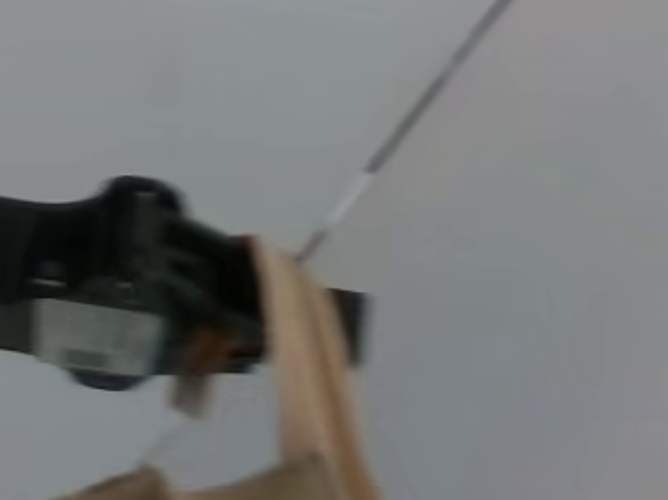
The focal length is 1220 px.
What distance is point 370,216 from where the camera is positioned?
77.1 cm

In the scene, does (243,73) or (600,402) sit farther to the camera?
(243,73)

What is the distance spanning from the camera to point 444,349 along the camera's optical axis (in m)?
0.756

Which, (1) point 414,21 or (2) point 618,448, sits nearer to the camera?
(2) point 618,448

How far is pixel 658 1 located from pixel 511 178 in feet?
0.490

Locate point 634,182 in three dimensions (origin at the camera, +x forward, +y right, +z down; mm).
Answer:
(756, 182, -41)

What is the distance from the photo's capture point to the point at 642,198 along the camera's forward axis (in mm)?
747

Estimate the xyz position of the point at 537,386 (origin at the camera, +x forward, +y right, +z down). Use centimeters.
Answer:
(72.2, 11.9, 8.0)

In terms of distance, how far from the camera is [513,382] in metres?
0.729

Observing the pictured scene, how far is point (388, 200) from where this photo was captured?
0.772 metres

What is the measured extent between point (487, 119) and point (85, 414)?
32.4cm

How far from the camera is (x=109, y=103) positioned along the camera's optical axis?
76.0 cm

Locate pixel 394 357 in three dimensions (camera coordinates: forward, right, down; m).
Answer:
(0.760, 0.038, 0.067)

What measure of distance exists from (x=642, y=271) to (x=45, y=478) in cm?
40.0

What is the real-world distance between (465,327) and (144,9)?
28.1 cm

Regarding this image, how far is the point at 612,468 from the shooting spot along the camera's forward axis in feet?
2.260

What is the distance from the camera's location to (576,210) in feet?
2.516

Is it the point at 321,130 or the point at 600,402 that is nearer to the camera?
the point at 600,402

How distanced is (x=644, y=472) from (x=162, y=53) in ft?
1.260

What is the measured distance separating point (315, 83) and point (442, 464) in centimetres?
27.3

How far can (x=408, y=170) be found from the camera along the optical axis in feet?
2.544
